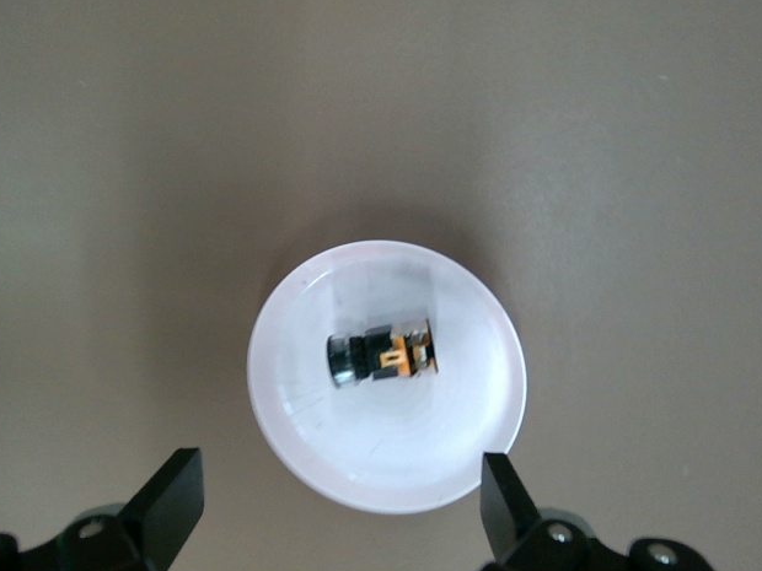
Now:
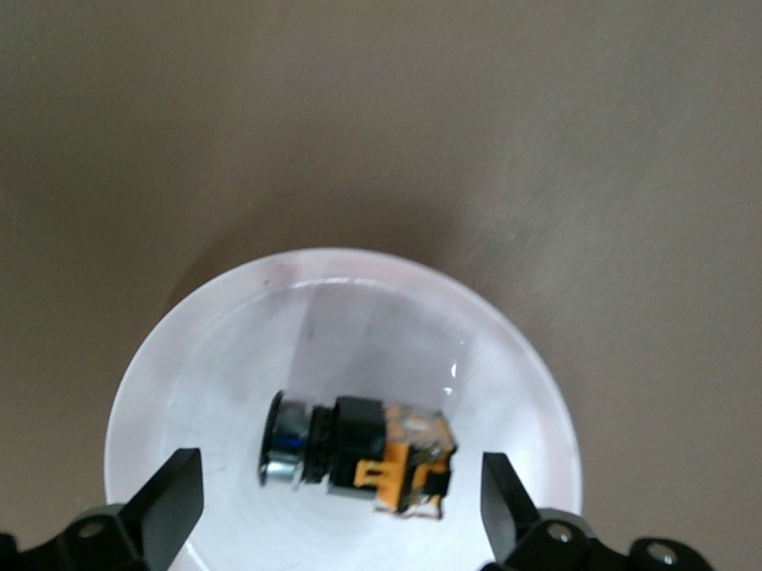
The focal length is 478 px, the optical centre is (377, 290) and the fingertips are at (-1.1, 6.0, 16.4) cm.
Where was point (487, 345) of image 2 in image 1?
[438, 271]
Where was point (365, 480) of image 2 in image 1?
[388, 363]
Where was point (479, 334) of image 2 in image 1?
[431, 266]
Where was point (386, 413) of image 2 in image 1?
[393, 328]
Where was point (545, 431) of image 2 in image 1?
[485, 305]
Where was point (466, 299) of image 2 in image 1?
[414, 249]
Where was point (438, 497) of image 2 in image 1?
[432, 359]
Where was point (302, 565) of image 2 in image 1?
[386, 440]
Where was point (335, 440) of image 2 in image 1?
[365, 349]
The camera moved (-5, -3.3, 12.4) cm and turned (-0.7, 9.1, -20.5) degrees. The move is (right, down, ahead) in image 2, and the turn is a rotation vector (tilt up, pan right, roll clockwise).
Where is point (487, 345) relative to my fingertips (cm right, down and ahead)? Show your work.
Match in image 1: (438, 271)
Lens distortion: small
With the camera's turn undone = (438, 271) rotated by (0.7, -9.1, 20.5) degrees = (367, 274)
Parallax in x = 367 - 487 = -120 px
Pixels from centre = 367 - 377 = -10 px
Depth = (focal length * move right - pixels from centre * move ahead) / parallax = (478 * (-5) - (-10) * 12.4) / (-120) = (-2390 - (-124)) / (-120) = -2266 / (-120) = 18.9 cm
Right of the camera = (x - centre x) * depth / focal length = (487 - 377) * 18.9 / 478 = 4.3 cm
Down from the camera = (y - centre y) * depth / focal length = (345 - 290) * 18.9 / 478 = 2.2 cm
From the fingertips = (right, down, depth) - fingertips = (4.3, 2.2, 18.9) - (-1.1, 6.0, 16.4) = (5.4, -3.8, 2.5) cm
Between the fingers? no
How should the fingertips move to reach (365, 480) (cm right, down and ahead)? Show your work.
Match in image 1: (388, 363)
Lens distortion: small
With the camera's turn undone = (388, 363) rotated by (0.7, -9.1, 20.5) degrees = (288, 344)
Parallax in y = 344 - 480 = -136 px
Pixels from centre = 344 - 290 = 54 px
Depth = (focal length * move down - pixels from centre * move ahead) / parallax = (478 * (-3.3) - 54 * 12.4) / (-136) = (-1577.4 - 669.6) / (-136) = -2247 / (-136) = 16.5 cm
Right of the camera = (x - centre x) * depth / focal length = (365 - 377) * 16.5 / 478 = -0.4 cm
Down from the camera = (y - centre y) * depth / focal length = (480 - 290) * 16.5 / 478 = 6.6 cm
From the fingertips = (right, down, depth) - fingertips = (-0.4, 6.6, 16.5) - (-1.1, 6.0, 16.4) = (0.7, 0.6, 0.1) cm
Between the fingers? yes
